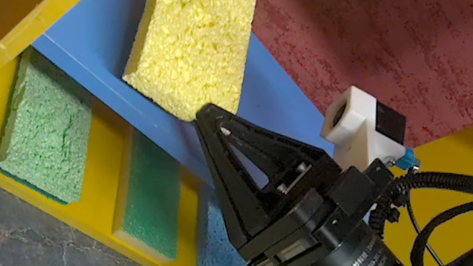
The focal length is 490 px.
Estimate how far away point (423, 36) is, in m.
0.672
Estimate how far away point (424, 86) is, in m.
0.745
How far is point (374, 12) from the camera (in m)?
0.644
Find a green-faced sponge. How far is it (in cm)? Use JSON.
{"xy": [149, 197], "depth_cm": 47.1}
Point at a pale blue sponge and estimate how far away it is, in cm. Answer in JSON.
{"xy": [215, 256], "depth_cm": 53.5}
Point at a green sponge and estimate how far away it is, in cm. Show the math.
Position in the image: (44, 137)
Edges: (6, 117), (89, 137)
Apparent size = √((89 - 6)² + (137 - 117)²) = 85 px
Physical size ≈ 7.3 cm
Depth = focal length · physical size / apparent size = 490 · 7.3 / 85 = 42.1 cm
